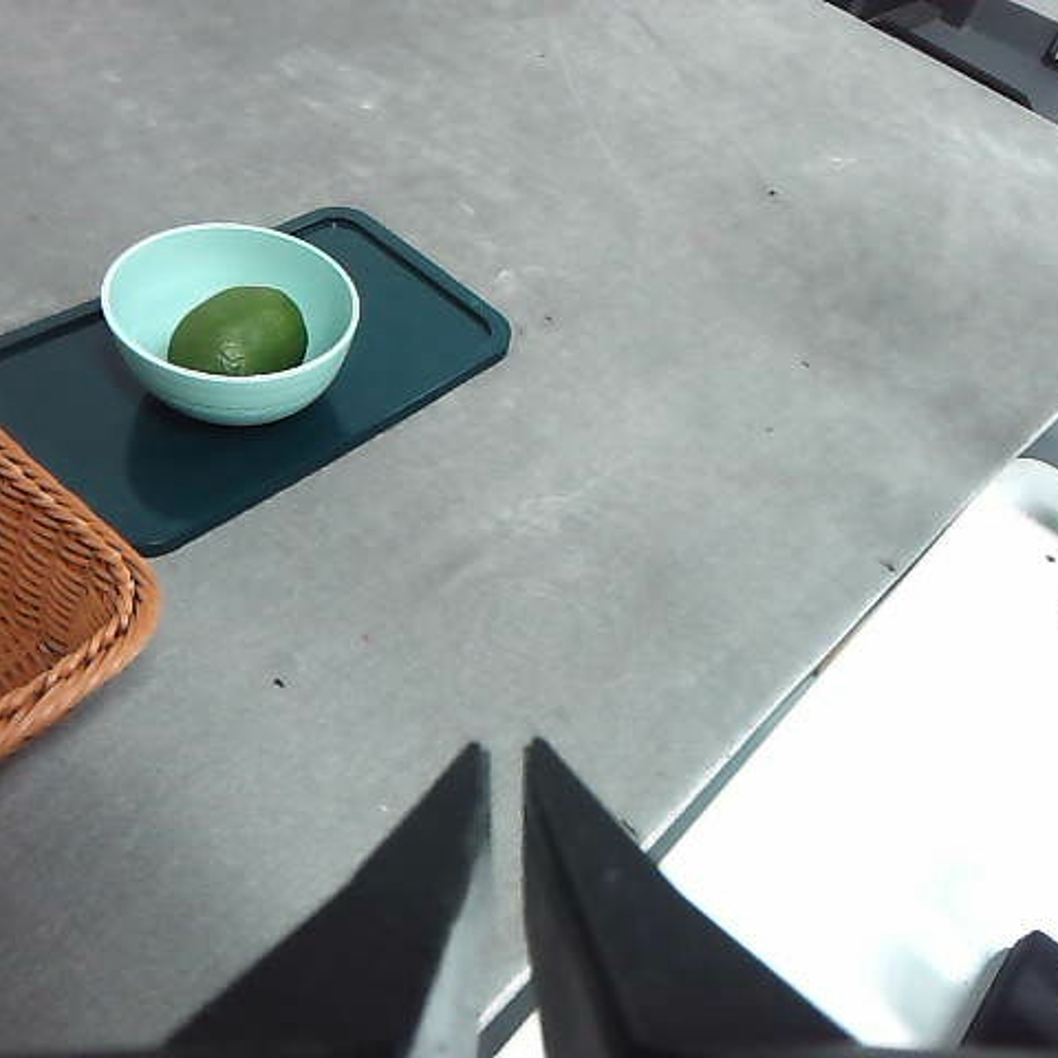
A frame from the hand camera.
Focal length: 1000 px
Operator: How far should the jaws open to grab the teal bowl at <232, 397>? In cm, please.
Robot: Somewhere near 11.8cm.
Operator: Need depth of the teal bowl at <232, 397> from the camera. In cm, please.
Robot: Its depth is about 47.0cm.
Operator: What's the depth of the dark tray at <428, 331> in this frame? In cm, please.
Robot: Roughly 58.1cm from the viewpoint.
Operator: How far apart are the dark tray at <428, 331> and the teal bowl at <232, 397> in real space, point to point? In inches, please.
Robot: About 5.8in.
